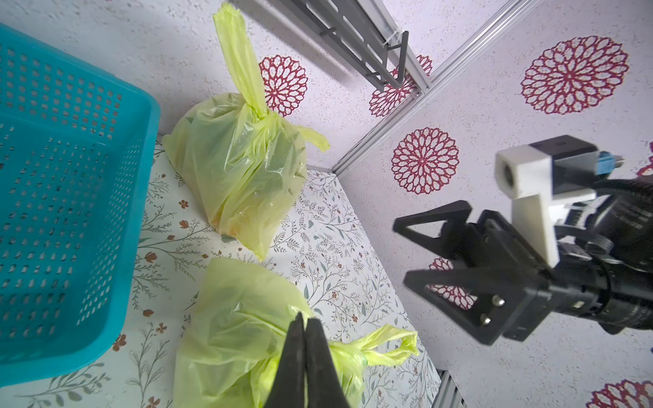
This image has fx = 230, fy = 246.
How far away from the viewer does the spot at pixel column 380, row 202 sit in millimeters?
869mm.
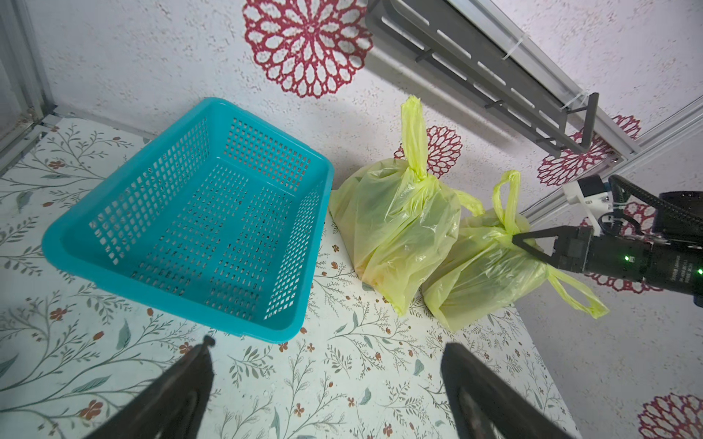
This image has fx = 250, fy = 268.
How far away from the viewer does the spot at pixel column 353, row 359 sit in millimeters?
396mm.
